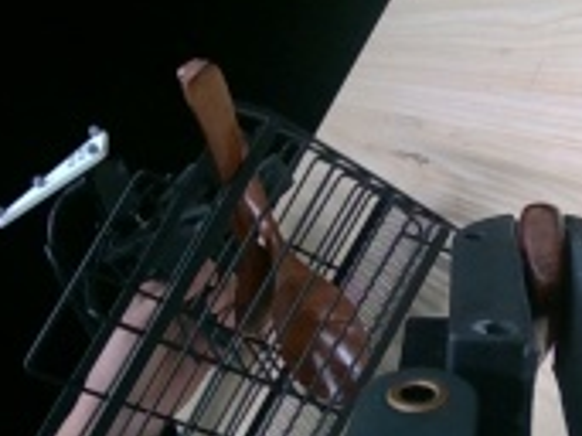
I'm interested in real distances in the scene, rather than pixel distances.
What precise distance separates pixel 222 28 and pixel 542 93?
84.1 centimetres

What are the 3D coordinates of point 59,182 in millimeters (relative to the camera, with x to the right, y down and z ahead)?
(-134, -21, 485)

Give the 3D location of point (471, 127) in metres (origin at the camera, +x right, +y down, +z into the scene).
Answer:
(0.108, -0.054, 0.434)

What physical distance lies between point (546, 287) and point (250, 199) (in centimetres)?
27.1

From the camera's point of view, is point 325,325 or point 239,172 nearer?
point 239,172

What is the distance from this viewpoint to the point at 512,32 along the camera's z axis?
1.452 ft

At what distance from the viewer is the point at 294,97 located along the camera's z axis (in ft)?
3.988

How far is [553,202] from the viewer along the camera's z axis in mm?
336

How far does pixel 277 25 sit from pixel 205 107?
92.7cm

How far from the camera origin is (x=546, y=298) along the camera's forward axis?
0.317 feet

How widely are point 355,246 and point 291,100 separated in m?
0.805

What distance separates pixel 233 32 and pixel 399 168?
738 mm

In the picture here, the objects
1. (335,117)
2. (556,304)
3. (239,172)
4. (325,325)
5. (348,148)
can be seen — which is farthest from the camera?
(335,117)

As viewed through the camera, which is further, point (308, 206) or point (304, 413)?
point (308, 206)

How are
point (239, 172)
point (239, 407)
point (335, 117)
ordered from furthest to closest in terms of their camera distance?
point (335, 117) → point (239, 407) → point (239, 172)

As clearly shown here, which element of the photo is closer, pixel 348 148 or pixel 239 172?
pixel 239 172

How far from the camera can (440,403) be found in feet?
0.219

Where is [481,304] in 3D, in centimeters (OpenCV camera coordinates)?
(2.1, 1.0, 8.0)

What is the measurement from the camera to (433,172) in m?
0.448

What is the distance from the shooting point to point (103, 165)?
49.6 centimetres

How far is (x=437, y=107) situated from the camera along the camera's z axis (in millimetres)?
484

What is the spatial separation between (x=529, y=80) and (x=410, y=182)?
0.103m

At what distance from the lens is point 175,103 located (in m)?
1.177
